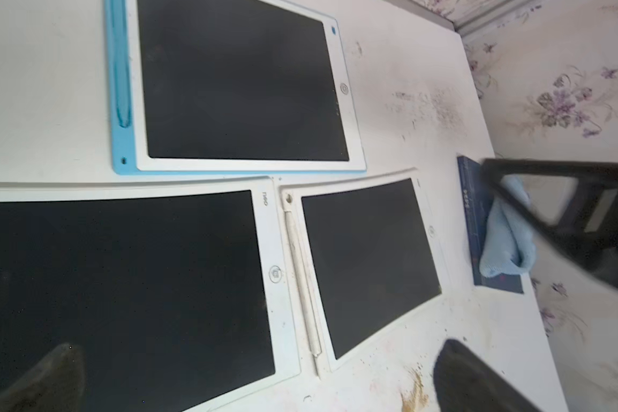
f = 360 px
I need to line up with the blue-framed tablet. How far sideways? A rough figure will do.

2 cm left.

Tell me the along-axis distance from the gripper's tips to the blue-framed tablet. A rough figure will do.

29 cm.

